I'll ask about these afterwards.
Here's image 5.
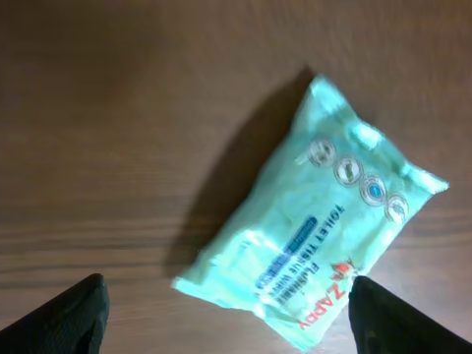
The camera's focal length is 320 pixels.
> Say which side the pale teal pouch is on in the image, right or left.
right
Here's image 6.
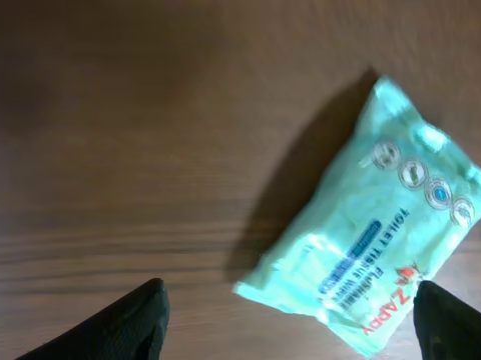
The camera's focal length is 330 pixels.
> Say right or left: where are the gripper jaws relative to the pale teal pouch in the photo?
left
